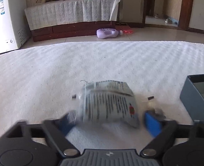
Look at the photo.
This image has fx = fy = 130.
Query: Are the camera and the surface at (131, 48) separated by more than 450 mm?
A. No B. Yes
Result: A. No
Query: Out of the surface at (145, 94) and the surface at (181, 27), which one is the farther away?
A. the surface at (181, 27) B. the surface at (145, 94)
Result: A. the surface at (181, 27)
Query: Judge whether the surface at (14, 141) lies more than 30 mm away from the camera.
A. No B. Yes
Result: B. Yes
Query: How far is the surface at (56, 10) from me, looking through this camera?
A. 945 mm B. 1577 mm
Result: B. 1577 mm
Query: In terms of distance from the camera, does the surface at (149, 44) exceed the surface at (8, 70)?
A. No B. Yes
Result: B. Yes
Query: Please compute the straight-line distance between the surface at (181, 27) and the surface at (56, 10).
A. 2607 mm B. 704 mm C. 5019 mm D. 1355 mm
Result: A. 2607 mm
